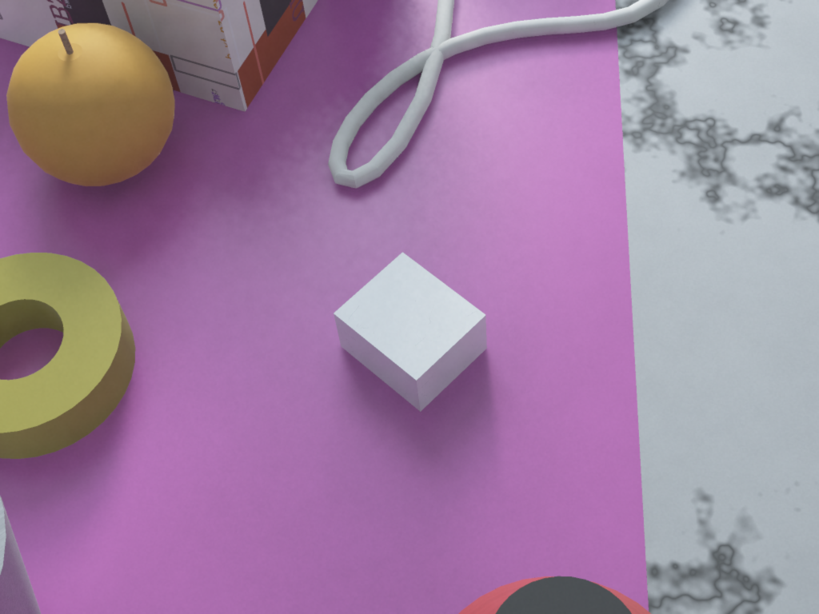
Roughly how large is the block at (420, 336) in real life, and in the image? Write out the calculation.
True span ≈ 4.3 cm
Endpoints: (362, 289), (462, 370)
Apparent span = √((462 - 362)² + (370 - 289)²) = 129 px
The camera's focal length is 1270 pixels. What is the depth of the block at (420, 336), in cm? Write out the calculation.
Distance = focal length × true span / apparent span = 1270 × 4.3 / 129 = 42.3 cm
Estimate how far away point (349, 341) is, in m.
0.431
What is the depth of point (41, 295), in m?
0.438
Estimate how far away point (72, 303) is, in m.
0.435
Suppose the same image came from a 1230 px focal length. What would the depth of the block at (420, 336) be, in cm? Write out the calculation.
Distance = focal length × true span / apparent span = 1230 × 4.3 / 129 = 41.0 cm
